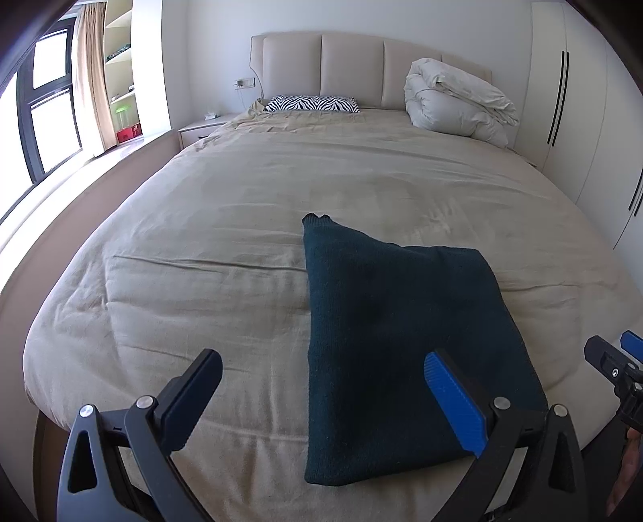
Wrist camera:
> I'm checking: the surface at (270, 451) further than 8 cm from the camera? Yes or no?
yes
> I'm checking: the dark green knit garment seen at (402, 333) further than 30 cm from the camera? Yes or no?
no
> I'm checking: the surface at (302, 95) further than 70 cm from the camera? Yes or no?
yes
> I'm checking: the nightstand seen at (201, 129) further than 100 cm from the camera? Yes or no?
yes
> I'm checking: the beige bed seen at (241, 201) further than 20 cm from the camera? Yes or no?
yes
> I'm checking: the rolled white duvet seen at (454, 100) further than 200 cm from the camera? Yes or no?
no
